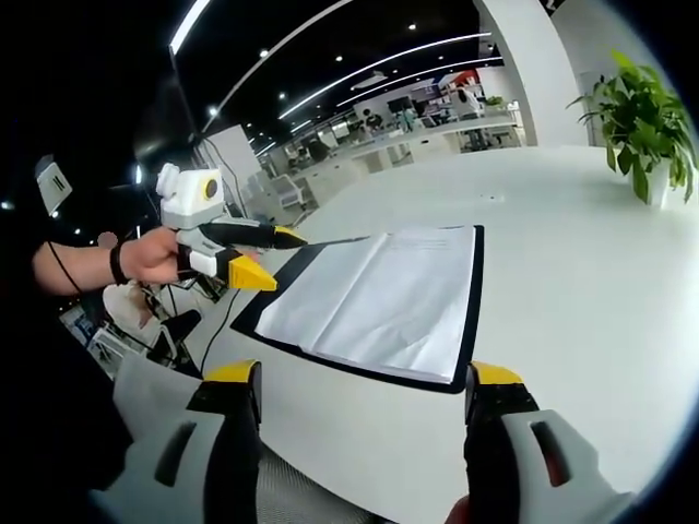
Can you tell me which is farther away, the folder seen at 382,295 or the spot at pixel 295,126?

The farther one is the spot at pixel 295,126.

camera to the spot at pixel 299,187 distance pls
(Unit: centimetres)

The depth is 325.3 centimetres.

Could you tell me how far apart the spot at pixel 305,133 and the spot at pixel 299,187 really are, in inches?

That's roughly 91.6 inches.

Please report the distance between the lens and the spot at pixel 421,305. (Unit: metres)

Maybe 0.284 metres.

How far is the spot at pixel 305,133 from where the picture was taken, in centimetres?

Around 459.1 centimetres.

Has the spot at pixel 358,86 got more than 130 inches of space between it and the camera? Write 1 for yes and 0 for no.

1

